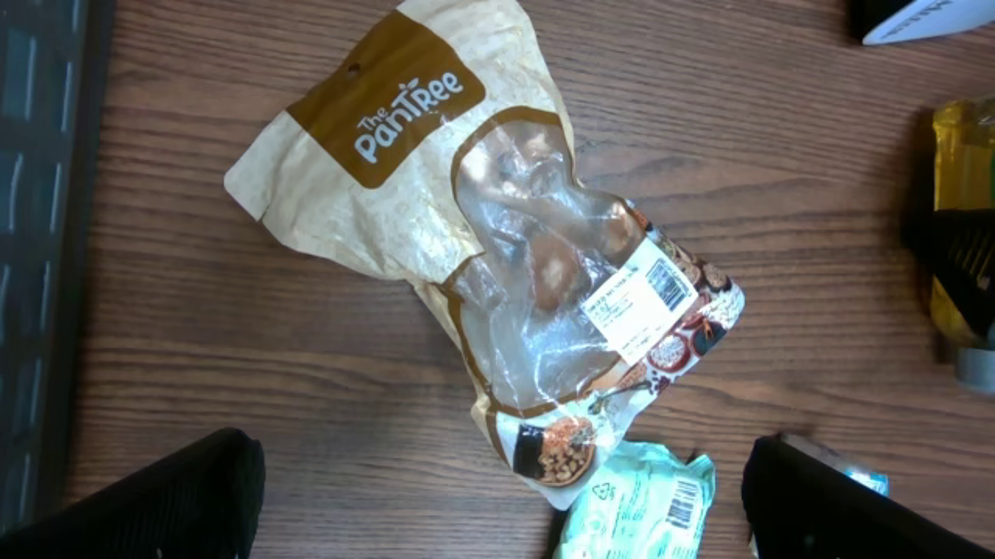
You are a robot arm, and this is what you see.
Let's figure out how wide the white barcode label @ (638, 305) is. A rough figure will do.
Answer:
0.05 m
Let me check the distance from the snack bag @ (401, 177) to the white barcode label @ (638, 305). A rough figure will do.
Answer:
0.12 m
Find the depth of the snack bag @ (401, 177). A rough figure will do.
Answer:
0.20 m
